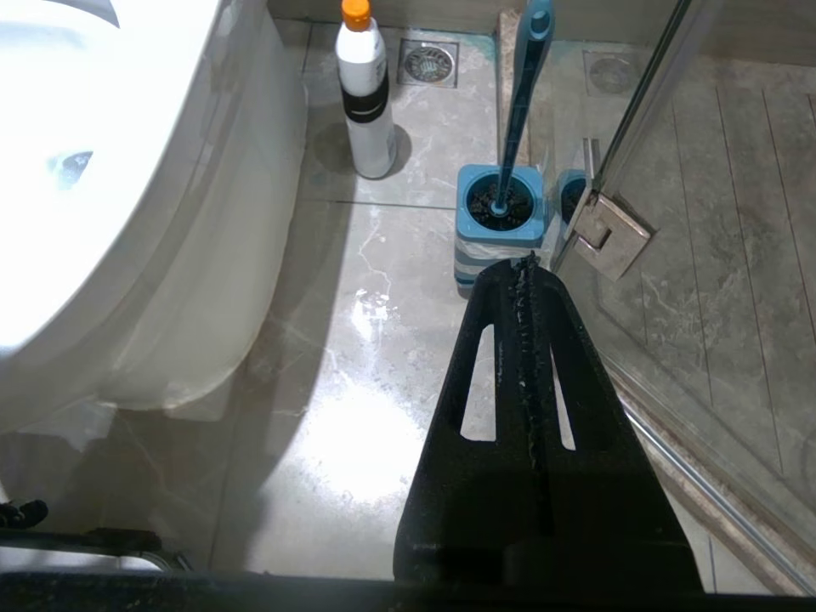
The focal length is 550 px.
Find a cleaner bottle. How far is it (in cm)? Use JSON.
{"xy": [365, 93], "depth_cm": 67.6}
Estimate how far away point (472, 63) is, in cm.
94.4
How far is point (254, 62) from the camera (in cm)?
52.3
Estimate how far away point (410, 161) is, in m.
0.853
